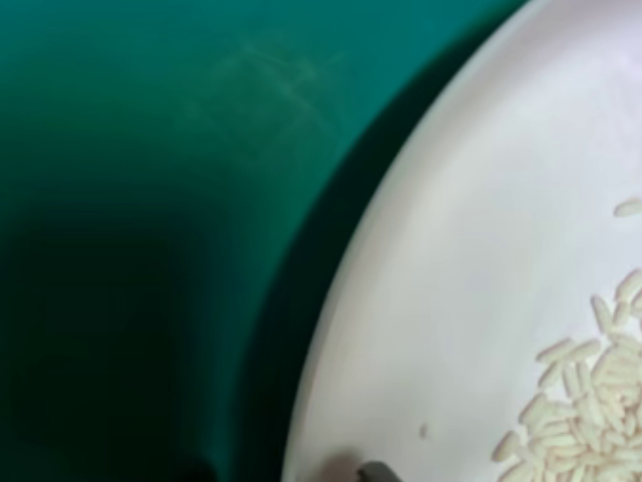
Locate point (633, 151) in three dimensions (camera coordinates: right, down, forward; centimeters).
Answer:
(5.3, -1.5, 11.0)

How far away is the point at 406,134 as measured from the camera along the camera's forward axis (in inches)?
4.04

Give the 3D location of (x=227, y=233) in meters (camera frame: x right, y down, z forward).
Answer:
(-0.015, -0.001, 0.095)

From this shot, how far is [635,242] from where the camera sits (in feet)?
0.365

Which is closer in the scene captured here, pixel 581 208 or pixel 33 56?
pixel 33 56

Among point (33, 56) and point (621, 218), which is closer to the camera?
point (33, 56)

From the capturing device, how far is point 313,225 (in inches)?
3.86

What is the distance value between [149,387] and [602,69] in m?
0.090

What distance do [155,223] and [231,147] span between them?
0.054 ft

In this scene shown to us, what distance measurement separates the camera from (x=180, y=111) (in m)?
0.093

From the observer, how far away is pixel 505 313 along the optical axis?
0.105 metres

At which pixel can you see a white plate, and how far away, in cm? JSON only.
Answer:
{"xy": [576, 155], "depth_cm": 10.7}

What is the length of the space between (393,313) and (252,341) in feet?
0.075

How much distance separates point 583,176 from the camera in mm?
108

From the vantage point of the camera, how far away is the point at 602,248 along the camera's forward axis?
0.109 metres

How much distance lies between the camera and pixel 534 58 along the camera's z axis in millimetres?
102
